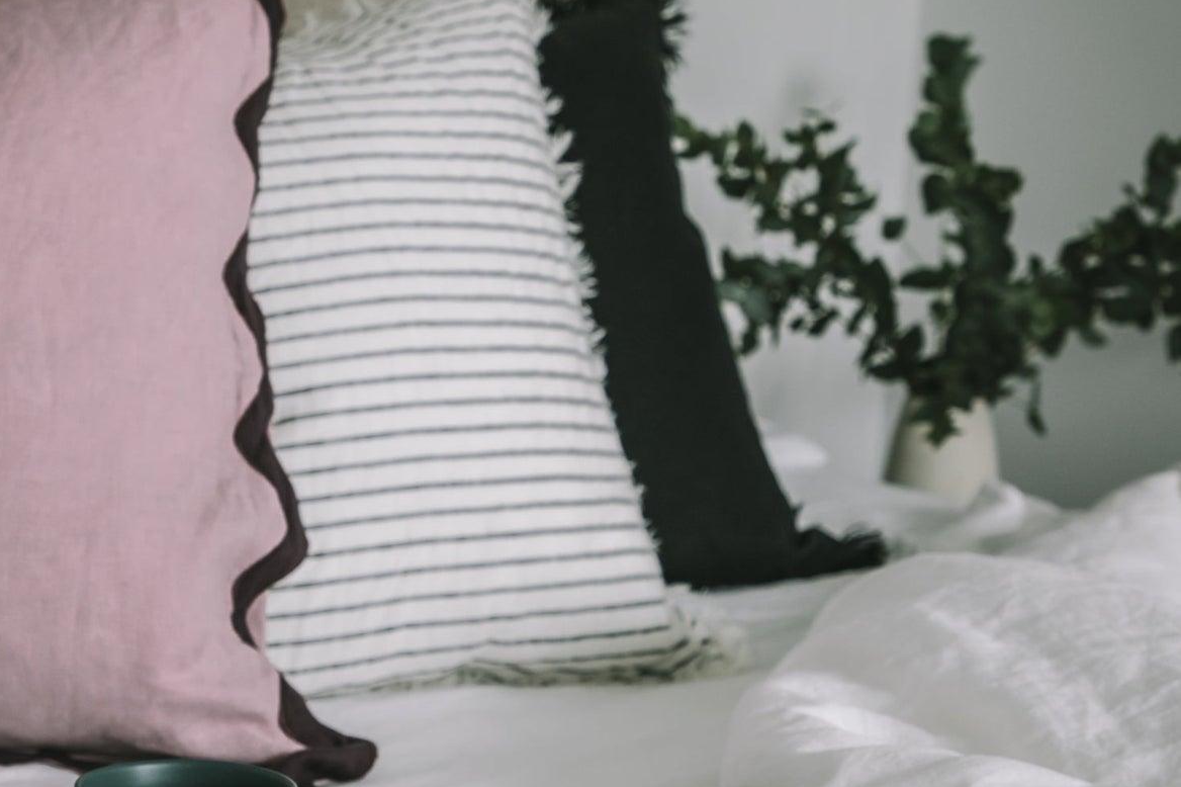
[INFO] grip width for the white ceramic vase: 0.1 meters.
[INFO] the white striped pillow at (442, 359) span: 0.4 meters.
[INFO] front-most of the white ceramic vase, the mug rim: The mug rim.
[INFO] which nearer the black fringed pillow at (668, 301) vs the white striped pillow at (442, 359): The white striped pillow.
